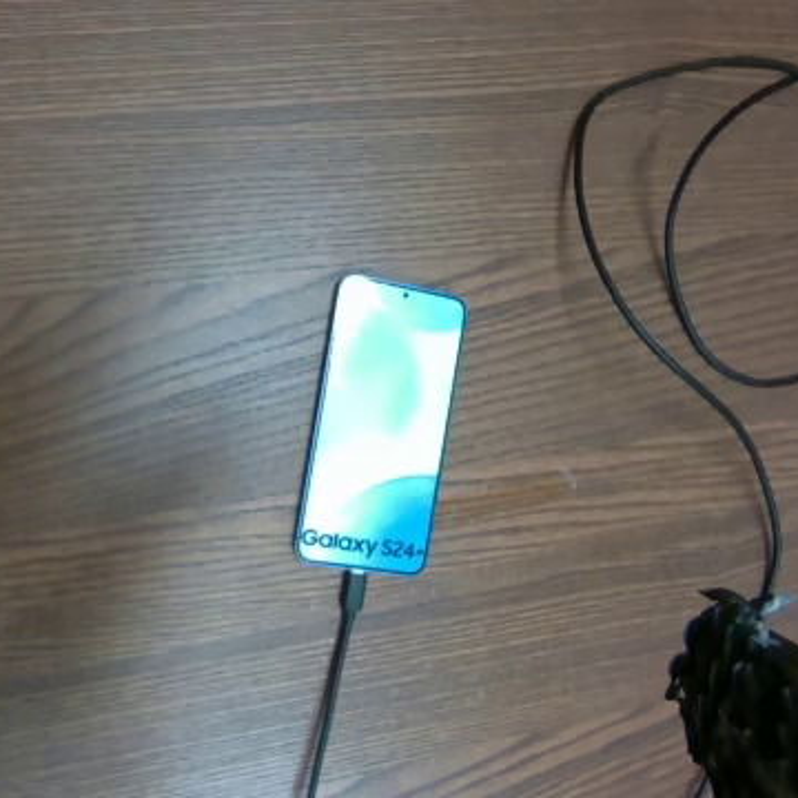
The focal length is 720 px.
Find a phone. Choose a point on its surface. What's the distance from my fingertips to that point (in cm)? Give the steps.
Where the fingertips would meet: pixel (286, 655), depth ≈ 9.5 cm
Phone: pixel (397, 322), depth ≈ 39.8 cm
Ahead = object depth - fingertip depth = 39.8 - 9.5 = 30.3 cm
Right of the fingertips ≈ 5.8 cm
Down from the fingertips ≈ -7.7 cm
Distance = √(ahead² + right² + down²) = √(30.3² + 5.8² + (-7.7)²) = 31.8 cm
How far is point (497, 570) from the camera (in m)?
0.421
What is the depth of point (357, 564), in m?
0.395
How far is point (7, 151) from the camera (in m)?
0.364
